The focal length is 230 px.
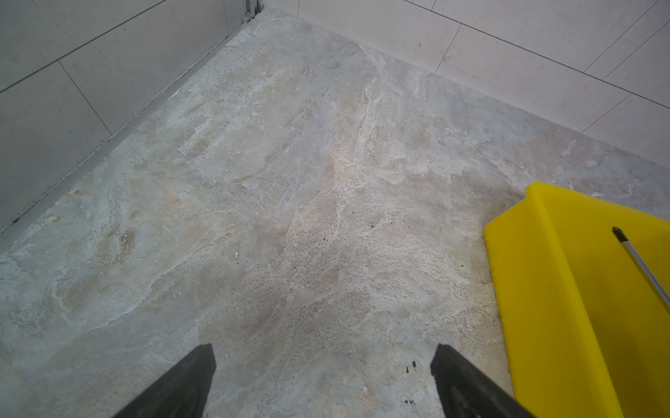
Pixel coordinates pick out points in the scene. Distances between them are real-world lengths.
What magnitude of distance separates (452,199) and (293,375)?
0.256 meters

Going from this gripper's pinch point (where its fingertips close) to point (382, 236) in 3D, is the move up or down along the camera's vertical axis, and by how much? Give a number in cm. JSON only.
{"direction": "up", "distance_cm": 3.0}

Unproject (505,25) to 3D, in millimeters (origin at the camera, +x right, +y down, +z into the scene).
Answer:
(287, -287, 377)

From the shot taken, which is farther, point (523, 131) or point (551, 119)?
point (551, 119)

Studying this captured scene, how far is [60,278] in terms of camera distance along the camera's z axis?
18.0 cm

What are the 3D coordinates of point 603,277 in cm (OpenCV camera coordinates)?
(33.2, 6.8, 28.1)

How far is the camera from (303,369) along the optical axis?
18.3 cm

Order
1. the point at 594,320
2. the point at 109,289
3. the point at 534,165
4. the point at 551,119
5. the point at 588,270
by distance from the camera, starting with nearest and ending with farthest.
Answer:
the point at 109,289 → the point at 594,320 → the point at 588,270 → the point at 534,165 → the point at 551,119

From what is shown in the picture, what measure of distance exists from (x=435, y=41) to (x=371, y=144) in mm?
259

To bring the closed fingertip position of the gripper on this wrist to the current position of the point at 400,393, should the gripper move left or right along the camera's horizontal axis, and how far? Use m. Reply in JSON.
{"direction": "right", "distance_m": 0.059}

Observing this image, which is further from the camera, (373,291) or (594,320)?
(594,320)

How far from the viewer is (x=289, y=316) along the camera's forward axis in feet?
0.650

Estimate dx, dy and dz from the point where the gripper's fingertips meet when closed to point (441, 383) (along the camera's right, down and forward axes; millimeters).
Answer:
(47, 12, 0)

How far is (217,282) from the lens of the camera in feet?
0.657

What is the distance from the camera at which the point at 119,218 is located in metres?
0.209

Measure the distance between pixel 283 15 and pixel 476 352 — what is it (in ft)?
1.853

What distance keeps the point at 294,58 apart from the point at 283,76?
0.053 m

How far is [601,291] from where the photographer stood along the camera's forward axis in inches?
10.69

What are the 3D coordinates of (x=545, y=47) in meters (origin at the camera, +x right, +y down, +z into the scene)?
(0.355, -0.257, 0.382)

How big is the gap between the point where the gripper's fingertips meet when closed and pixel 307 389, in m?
0.111

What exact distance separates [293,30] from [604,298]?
1.872ft

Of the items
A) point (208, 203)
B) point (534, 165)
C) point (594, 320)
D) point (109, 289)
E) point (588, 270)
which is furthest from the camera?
point (534, 165)

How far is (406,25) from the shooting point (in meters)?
0.412

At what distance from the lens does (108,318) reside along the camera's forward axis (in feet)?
0.571

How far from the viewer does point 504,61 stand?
40.9cm

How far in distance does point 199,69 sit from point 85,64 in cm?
11.8

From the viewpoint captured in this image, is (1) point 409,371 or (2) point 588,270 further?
(2) point 588,270
